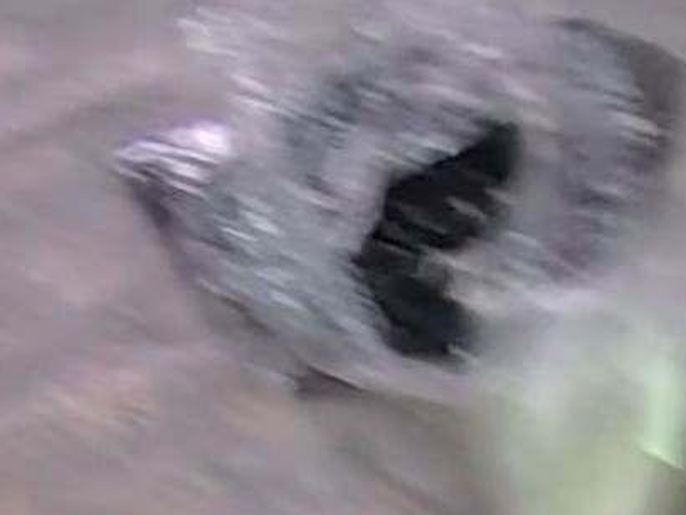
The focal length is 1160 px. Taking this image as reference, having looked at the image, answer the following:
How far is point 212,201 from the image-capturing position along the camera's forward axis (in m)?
0.390

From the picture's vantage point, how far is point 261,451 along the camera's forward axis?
368mm

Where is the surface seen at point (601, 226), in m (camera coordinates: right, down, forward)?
(0.080, -0.009, 0.358)

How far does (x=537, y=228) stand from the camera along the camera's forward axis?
36.2 cm

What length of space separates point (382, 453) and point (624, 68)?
0.488 feet

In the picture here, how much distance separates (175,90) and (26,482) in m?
0.154

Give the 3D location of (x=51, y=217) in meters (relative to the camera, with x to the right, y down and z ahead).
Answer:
(-0.103, -0.014, 0.413)

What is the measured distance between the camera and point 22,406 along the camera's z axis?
37.6 cm

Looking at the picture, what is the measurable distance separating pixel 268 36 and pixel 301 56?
0.047 ft

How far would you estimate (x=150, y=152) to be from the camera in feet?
1.362

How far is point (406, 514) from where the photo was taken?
36.0cm

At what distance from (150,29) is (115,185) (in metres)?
0.062

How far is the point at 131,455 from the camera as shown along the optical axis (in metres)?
0.366

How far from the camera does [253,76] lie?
15.84 inches

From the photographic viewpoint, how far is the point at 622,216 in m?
0.360

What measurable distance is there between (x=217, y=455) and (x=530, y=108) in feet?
0.479

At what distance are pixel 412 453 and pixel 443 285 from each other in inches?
2.35

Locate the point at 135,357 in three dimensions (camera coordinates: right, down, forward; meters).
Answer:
(-0.069, 0.034, 0.386)
